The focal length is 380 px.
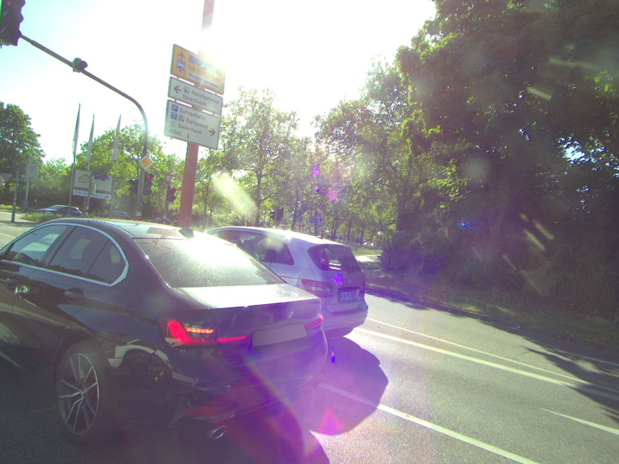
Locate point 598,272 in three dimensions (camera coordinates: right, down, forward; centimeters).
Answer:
(874, 119, 1127)

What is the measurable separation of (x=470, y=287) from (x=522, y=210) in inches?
165

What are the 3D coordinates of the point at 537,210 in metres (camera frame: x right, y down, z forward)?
(9.30, -0.85, 15.33)

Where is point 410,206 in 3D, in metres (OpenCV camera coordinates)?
(9.61, -2.31, 35.91)

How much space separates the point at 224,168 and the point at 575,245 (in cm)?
2651

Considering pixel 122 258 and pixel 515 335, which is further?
pixel 515 335

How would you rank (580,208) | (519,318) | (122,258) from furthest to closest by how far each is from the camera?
(580,208), (519,318), (122,258)

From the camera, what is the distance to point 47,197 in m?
61.2

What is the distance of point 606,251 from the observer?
41.8 feet

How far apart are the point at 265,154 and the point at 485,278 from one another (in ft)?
77.3

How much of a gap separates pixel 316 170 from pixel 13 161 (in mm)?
48403

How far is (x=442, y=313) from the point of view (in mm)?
10861

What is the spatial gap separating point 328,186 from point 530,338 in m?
24.3

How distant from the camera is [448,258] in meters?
16.1

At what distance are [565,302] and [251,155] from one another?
103 feet

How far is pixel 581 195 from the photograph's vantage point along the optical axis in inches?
575

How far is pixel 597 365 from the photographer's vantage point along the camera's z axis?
22.2 ft

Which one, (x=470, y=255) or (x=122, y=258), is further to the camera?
(x=470, y=255)

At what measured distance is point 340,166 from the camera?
29942 mm

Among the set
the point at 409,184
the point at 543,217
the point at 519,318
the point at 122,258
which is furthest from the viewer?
the point at 409,184

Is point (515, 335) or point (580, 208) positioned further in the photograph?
point (580, 208)

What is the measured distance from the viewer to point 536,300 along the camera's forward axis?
38.7 ft

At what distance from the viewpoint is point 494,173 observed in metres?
11.6
